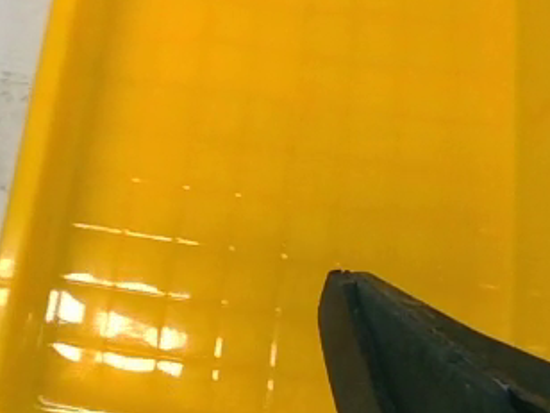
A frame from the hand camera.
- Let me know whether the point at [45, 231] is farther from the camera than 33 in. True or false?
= False
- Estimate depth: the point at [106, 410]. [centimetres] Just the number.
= 34.9
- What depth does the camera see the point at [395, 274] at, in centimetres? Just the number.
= 38.6
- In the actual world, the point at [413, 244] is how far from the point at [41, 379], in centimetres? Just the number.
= 18.8
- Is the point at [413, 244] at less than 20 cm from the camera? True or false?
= False
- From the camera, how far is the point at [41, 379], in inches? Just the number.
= 13.7
